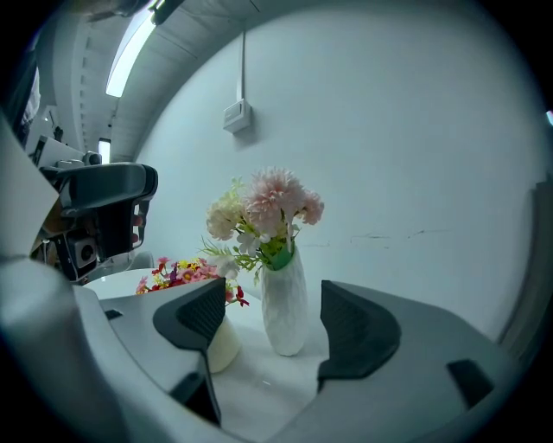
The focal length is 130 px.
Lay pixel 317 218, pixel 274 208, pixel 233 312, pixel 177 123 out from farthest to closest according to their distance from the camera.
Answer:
pixel 177 123 > pixel 233 312 > pixel 317 218 > pixel 274 208

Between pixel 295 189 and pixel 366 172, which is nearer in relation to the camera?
pixel 295 189

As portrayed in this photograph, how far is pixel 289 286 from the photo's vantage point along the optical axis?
162 mm

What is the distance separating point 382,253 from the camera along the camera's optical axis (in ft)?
0.77

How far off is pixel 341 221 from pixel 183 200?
0.67m

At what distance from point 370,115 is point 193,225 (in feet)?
2.35

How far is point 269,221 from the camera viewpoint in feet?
0.39

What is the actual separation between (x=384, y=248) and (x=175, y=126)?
1202mm

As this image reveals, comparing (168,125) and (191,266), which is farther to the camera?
(168,125)

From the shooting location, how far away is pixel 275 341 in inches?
6.48

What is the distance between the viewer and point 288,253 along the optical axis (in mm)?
156

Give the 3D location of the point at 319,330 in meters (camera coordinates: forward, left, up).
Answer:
(0.310, -0.126, -0.328)

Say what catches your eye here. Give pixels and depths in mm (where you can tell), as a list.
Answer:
- shorter cream vase [222,349]
- white ribbed vase [284,311]: 159 mm

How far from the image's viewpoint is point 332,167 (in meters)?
0.27

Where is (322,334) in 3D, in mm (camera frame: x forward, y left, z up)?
(306, -138, -345)

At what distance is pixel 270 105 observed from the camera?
12.68 inches

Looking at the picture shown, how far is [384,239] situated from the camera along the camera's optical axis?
0.758ft

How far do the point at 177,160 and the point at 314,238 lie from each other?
801 millimetres
